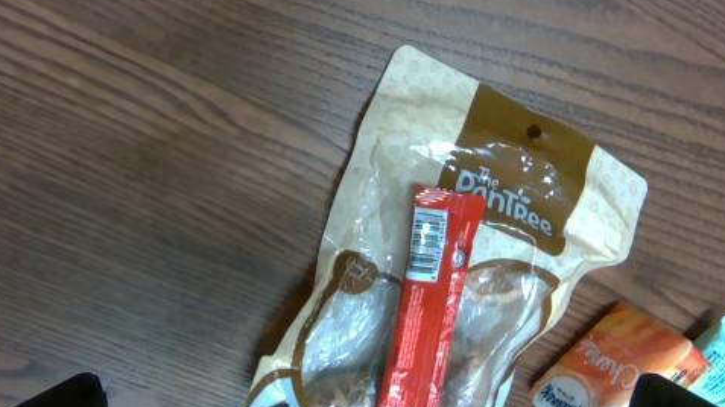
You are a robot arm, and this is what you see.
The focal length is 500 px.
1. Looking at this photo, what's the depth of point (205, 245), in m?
0.242 metres
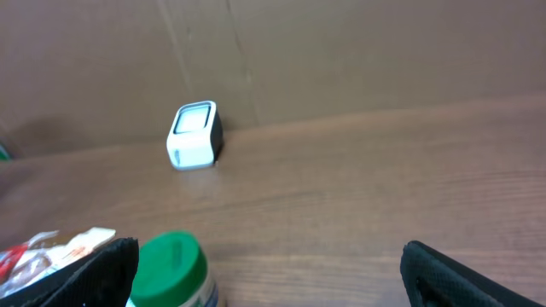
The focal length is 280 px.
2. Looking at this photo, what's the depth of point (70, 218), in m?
0.471 metres
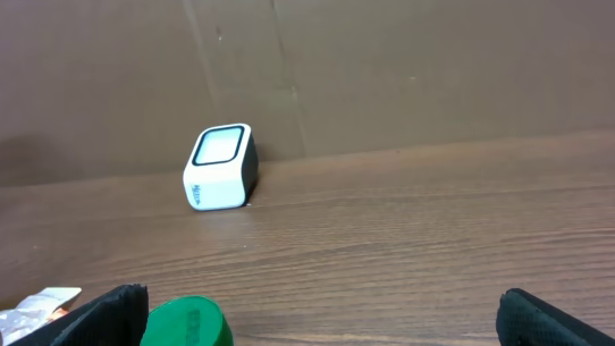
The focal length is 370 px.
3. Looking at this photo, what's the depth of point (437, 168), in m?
0.521 metres
